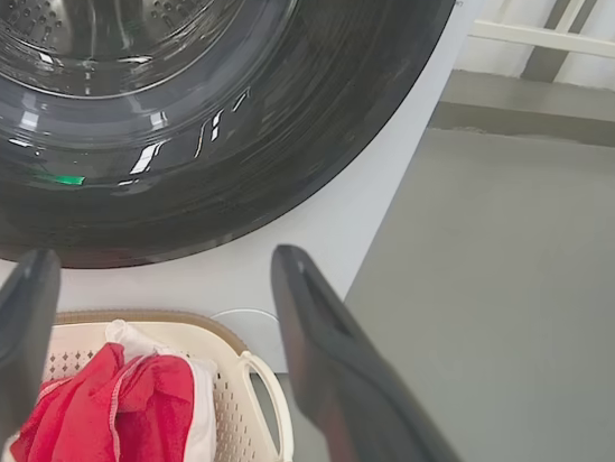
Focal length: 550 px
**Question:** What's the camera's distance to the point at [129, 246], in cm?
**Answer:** 44.6

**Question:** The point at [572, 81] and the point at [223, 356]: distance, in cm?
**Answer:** 143.8

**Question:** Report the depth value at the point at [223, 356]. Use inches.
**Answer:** 22.5

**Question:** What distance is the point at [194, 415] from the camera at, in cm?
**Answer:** 49.9

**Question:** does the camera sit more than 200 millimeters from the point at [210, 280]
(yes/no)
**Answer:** Yes.

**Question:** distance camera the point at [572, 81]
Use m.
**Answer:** 1.653

